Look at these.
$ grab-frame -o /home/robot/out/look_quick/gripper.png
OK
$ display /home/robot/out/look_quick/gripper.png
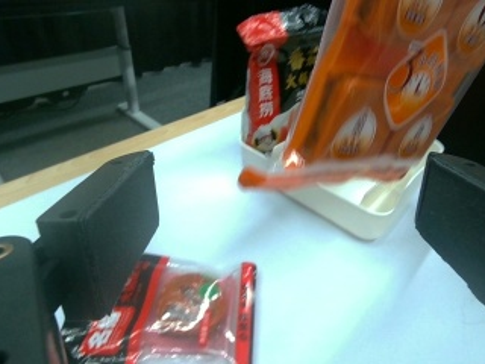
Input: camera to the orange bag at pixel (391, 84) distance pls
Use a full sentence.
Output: The photo places the orange bag at pixel (391, 84) at a depth of 21.4 centimeters.
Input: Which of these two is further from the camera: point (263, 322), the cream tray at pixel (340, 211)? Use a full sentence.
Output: When point (263, 322) and the cream tray at pixel (340, 211) are compared by camera distance, the farther is the cream tray at pixel (340, 211).
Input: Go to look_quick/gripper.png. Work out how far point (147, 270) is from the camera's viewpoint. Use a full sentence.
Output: Measured from the camera, point (147, 270) is 32.2 centimeters away.
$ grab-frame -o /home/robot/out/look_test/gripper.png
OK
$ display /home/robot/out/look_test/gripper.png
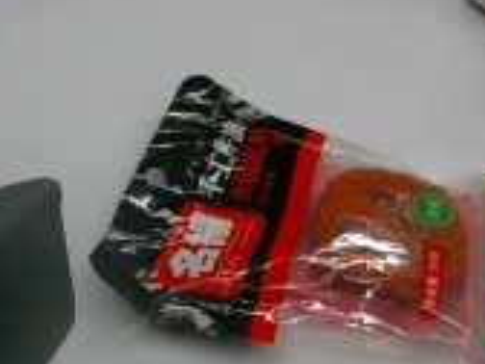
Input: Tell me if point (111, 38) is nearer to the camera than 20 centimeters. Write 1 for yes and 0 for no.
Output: 0
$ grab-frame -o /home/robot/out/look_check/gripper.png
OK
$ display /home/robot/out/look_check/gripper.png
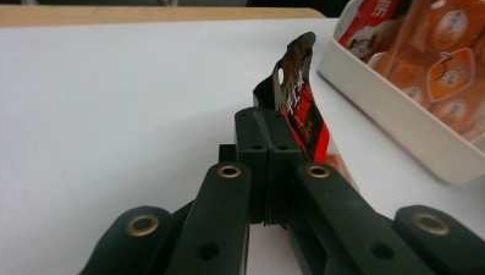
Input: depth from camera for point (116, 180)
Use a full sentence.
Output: Point (116, 180) is at a depth of 17.4 centimeters.
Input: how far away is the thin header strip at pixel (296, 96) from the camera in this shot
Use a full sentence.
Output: The camera is separated from the thin header strip at pixel (296, 96) by 15.6 centimeters.
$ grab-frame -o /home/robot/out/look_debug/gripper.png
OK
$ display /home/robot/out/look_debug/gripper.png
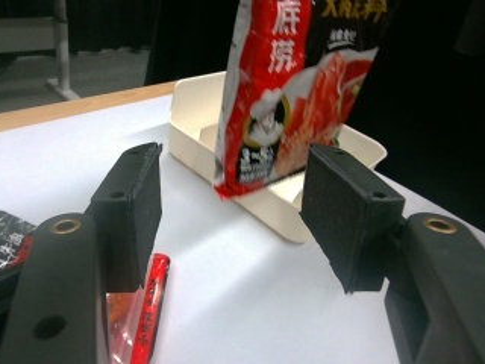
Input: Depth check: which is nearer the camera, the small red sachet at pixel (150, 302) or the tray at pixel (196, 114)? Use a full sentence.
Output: Of the tray at pixel (196, 114) and the small red sachet at pixel (150, 302), the one nearer the lens is the small red sachet.
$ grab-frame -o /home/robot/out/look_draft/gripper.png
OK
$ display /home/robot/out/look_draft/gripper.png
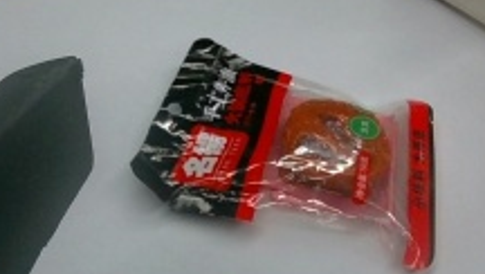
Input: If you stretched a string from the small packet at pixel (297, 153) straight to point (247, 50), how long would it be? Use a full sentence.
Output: The straight-line distance between the small packet at pixel (297, 153) and point (247, 50) is 11.0 centimeters.
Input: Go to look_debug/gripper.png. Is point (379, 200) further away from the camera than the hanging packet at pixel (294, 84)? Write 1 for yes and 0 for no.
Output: 0
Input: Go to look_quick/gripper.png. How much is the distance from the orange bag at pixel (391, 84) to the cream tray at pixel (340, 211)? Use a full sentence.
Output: distance from the orange bag at pixel (391, 84) to the cream tray at pixel (340, 211) is roughly 18.9 centimeters
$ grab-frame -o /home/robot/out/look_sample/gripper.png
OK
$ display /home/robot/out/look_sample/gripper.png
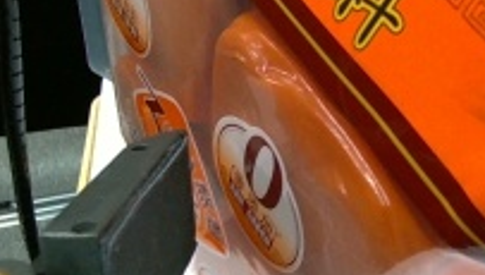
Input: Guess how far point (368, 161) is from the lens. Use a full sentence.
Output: Seen from the camera, point (368, 161) lies at a depth of 6.9 centimeters.
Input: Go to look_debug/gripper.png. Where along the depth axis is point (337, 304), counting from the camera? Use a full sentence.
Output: Point (337, 304) is at a depth of 31.5 centimeters.
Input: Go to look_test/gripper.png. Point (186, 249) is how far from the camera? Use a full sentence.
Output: From the lens, point (186, 249) is about 22.5 centimeters away.
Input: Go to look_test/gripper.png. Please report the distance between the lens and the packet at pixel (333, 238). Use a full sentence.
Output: In camera coordinates, the packet at pixel (333, 238) has a depth of 22.6 centimeters.
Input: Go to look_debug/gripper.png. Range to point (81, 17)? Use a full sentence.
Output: From the lens, point (81, 17) is about 210.1 centimeters away.
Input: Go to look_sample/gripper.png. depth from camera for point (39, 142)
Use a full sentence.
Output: The range from the camera to point (39, 142) is 162.5 centimeters.
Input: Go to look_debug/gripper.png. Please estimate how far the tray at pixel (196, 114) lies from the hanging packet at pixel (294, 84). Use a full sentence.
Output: Measured in 3D, the distance from the tray at pixel (196, 114) to the hanging packet at pixel (294, 84) is 24.5 centimeters.
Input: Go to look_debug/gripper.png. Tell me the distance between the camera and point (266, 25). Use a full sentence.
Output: The estimated depth of point (266, 25) from the camera is 17.6 centimeters.
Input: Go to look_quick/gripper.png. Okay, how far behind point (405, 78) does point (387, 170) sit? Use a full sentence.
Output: With point (405, 78) set to zero depth, point (387, 170) sits at 5.8 centimeters.
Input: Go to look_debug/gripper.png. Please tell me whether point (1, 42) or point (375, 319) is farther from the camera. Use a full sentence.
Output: Given point (1, 42) and point (375, 319), the farther one from the lens is point (1, 42).
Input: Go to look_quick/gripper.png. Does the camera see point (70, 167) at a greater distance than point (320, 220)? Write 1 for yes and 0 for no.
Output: 1
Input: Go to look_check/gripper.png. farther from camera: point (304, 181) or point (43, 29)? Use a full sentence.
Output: Of the two, point (304, 181) and point (43, 29), the farther is point (43, 29).
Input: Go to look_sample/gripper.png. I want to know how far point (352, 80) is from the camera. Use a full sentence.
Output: Point (352, 80) is at a depth of 6.9 centimeters.
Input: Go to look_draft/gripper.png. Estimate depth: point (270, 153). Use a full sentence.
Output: Relative to the camera, point (270, 153) sits at a depth of 25.9 centimeters.
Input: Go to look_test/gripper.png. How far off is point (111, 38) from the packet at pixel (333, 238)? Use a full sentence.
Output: The packet at pixel (333, 238) and point (111, 38) sit about 17.4 centimeters from each other.
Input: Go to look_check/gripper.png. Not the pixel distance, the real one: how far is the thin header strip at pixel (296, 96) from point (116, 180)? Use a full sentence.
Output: Point (116, 180) lies at a distance from the thin header strip at pixel (296, 96) of about 12.7 centimeters.
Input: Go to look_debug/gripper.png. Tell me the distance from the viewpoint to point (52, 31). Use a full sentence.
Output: Point (52, 31) lies at roughly 156.7 centimeters from the camera.
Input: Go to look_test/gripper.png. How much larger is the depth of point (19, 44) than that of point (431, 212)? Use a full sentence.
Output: Along the viewing axis, point (19, 44) lies beyond point (431, 212) by 8.9 centimeters.
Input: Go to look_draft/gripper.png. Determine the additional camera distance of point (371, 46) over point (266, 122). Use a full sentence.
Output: Compared with point (266, 122), point (371, 46) is farther from the lens by 7.8 centimeters.
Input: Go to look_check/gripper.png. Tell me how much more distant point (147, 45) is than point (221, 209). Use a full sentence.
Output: From the viewpoint, point (147, 45) is farther than point (221, 209) by approximately 22.1 centimeters.
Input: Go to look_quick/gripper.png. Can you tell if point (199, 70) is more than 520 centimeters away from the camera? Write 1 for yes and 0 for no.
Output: 0
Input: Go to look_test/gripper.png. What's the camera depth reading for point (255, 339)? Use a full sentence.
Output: Point (255, 339) lies at roughly 20.1 centimeters from the camera.
